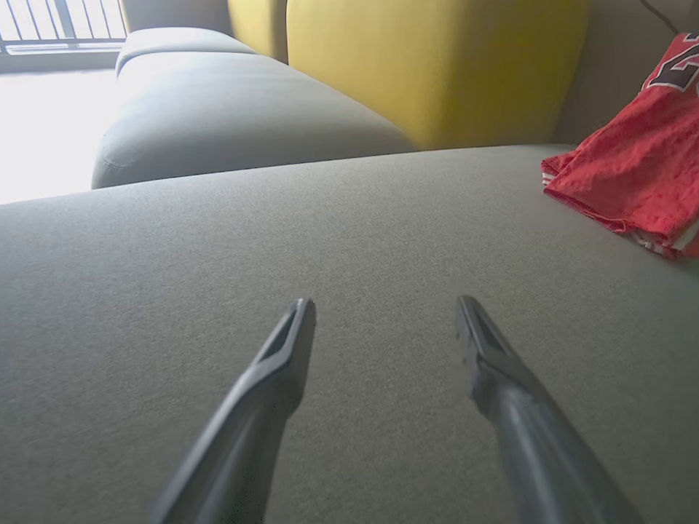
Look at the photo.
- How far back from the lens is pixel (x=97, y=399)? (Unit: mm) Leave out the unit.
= 186
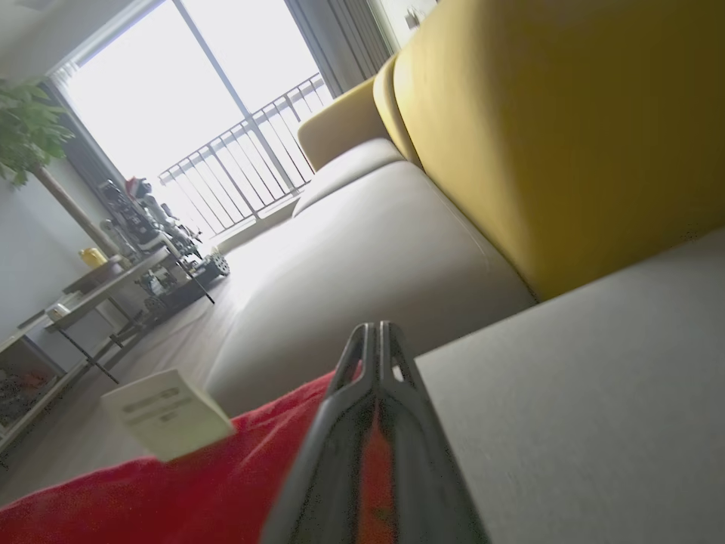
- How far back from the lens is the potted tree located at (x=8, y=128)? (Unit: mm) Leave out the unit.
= 2711
